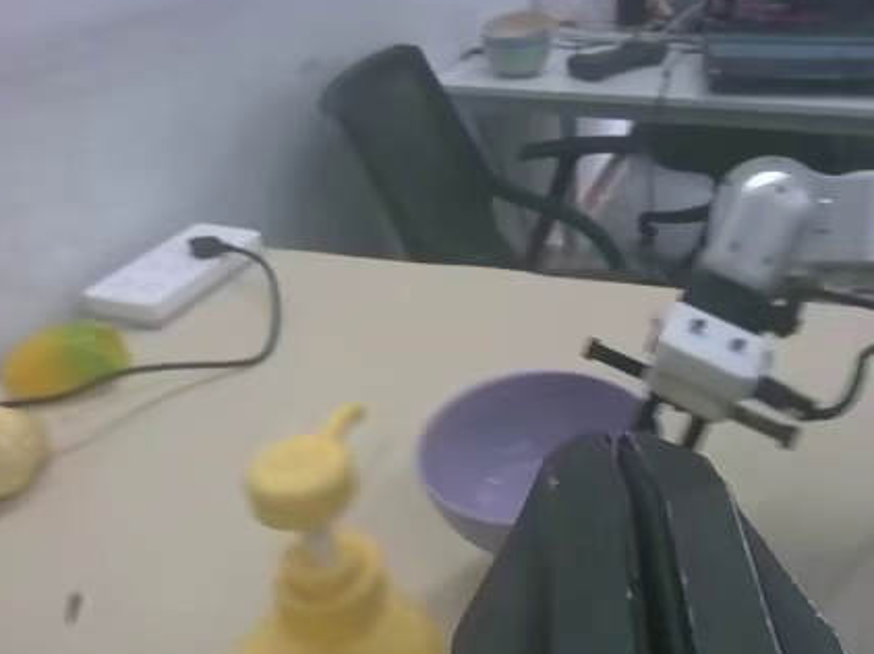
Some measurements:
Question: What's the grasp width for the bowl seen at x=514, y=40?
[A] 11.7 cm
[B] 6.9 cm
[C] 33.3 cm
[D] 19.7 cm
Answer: [A] 11.7 cm

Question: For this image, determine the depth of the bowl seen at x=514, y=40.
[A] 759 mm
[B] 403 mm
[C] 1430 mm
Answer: [C] 1430 mm

